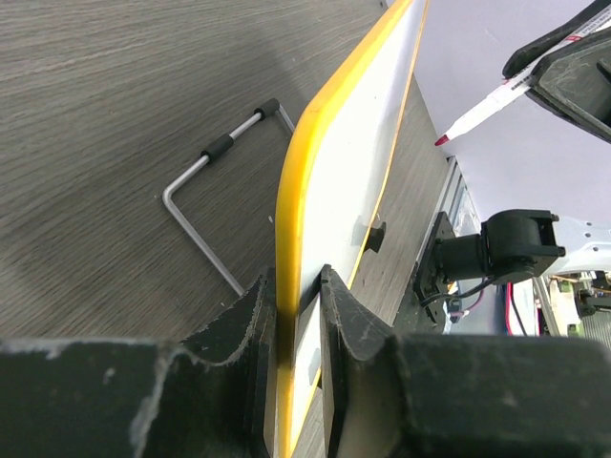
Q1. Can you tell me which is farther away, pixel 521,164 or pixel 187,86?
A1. pixel 521,164

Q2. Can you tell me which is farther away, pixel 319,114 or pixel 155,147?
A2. pixel 155,147

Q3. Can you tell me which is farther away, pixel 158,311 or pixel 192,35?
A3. pixel 192,35

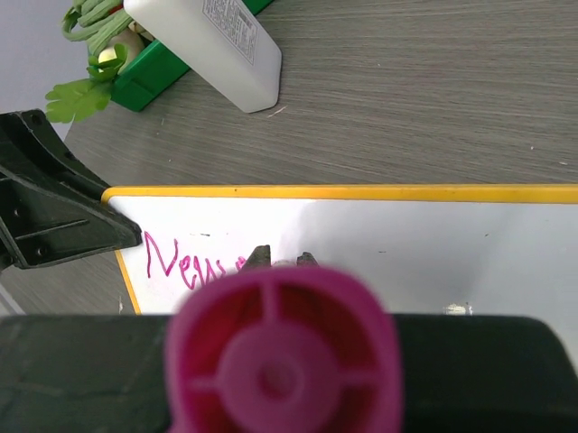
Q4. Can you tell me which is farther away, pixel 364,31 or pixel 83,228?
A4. pixel 364,31

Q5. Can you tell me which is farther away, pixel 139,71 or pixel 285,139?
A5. pixel 139,71

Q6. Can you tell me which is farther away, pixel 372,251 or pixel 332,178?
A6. pixel 332,178

